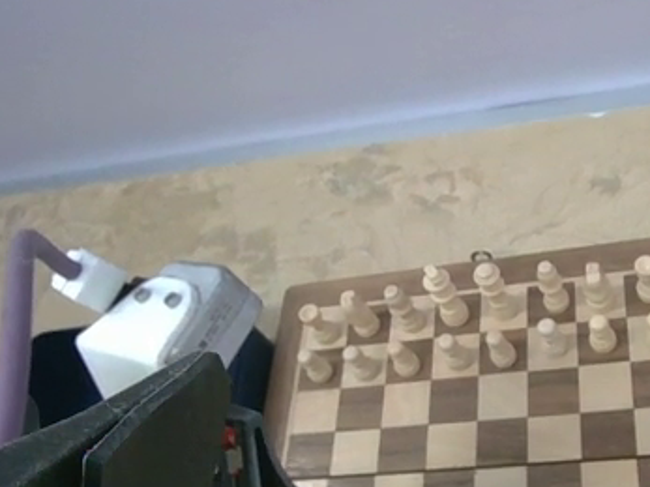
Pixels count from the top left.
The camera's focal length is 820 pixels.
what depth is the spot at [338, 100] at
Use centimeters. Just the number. 68.8
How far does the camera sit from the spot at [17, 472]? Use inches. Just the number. 3.7
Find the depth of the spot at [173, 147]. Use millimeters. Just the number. 771
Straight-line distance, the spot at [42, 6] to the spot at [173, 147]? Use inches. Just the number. 6.2
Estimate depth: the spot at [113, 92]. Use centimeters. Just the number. 73.6
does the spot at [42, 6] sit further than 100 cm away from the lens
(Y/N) N
